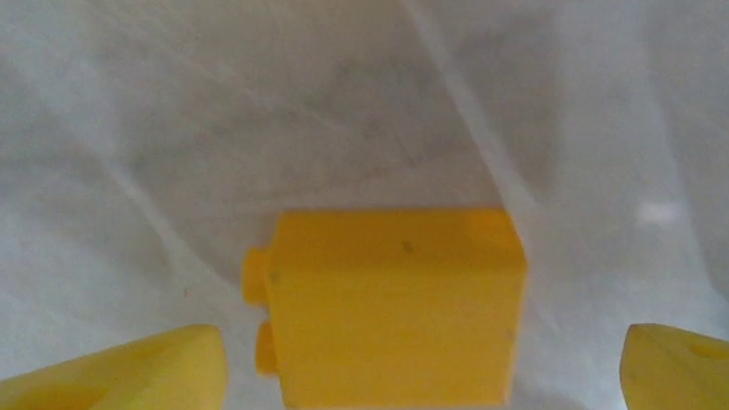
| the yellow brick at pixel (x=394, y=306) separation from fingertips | 1.9 cm. |
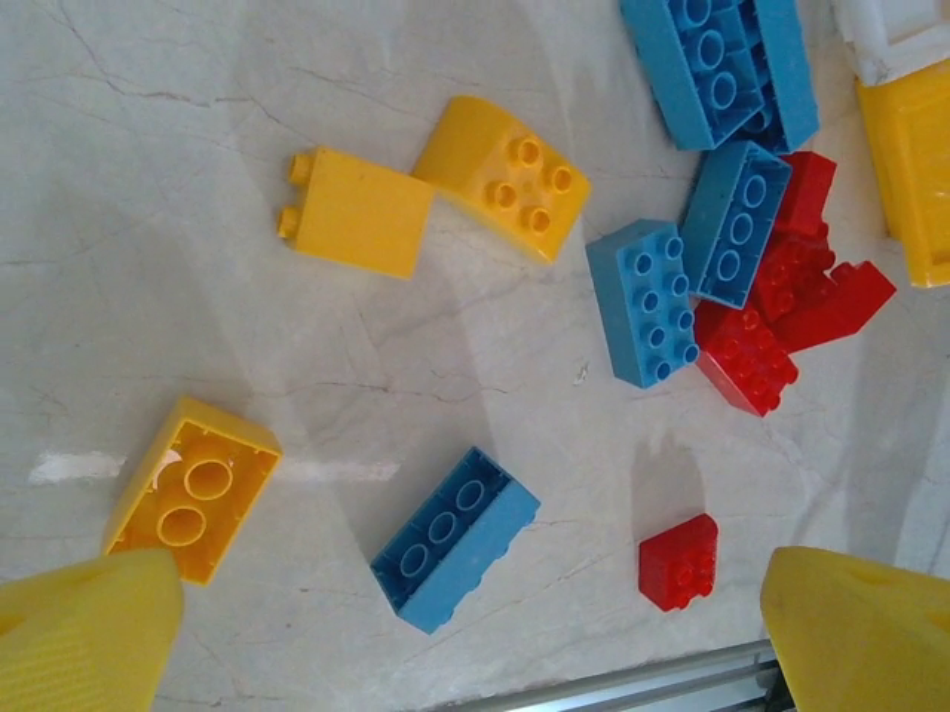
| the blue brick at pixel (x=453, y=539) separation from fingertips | 12.3 cm. |
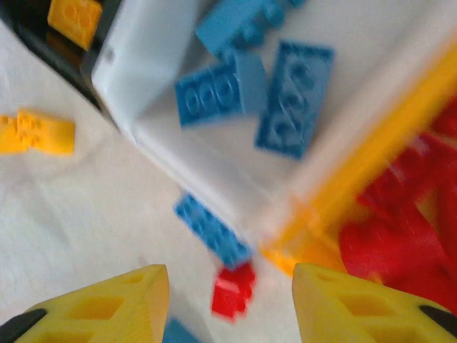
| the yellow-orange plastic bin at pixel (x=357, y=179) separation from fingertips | 6.0 cm. |
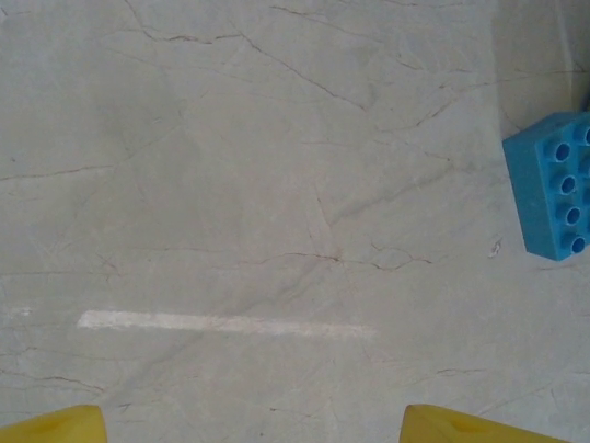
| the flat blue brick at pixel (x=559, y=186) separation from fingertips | 18.3 cm. |
